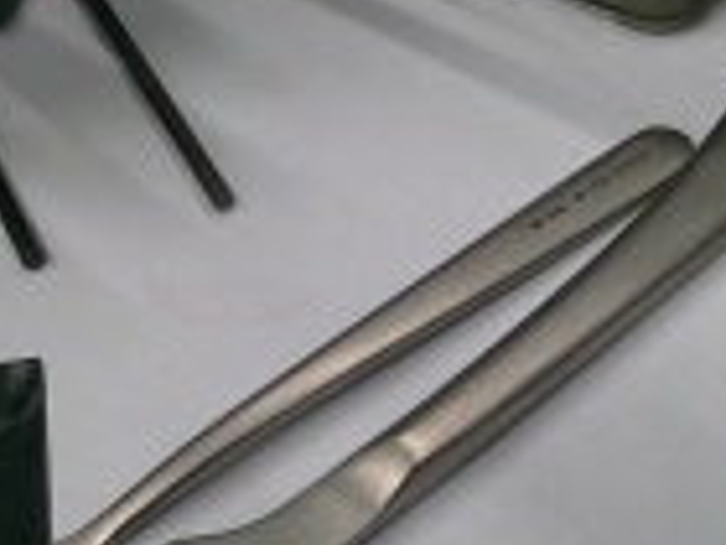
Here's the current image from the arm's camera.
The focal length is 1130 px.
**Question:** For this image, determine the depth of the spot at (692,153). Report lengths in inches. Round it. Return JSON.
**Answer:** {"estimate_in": 8}

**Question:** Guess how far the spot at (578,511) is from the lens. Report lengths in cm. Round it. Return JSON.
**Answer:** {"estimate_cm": 16}

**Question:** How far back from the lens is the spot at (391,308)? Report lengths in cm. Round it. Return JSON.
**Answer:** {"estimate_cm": 19}

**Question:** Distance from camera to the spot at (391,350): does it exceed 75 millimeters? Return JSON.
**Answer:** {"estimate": true}

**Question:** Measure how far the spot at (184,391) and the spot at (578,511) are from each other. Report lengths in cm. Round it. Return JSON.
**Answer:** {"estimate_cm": 7}

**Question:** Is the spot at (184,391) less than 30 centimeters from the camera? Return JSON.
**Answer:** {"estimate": true}

